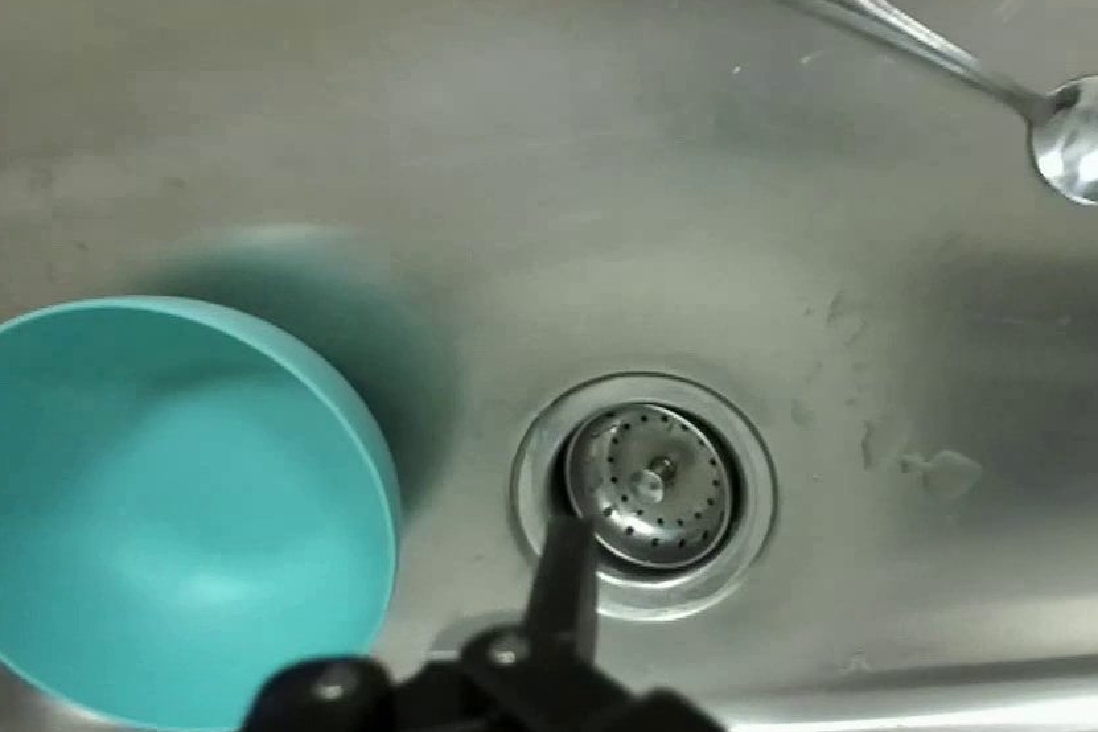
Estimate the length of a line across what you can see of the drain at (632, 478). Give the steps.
Actual size ~ 11.4 cm
Opposite edges: (548, 406), (741, 573)
Apparent size = sqrt((741 - 548)**2 + (573 - 406)**2) = 255 px
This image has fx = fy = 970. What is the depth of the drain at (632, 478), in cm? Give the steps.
Depth = focal length * actual size / apparent size = 970 * 11.4 / 255 = 43.4 cm
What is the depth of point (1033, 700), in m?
0.451
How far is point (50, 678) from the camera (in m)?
0.374
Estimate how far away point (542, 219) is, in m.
0.377
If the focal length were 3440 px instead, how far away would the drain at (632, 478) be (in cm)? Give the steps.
Depth = focal length * actual size / apparent size = 3440 * 11.4 / 255 = 153.8 cm
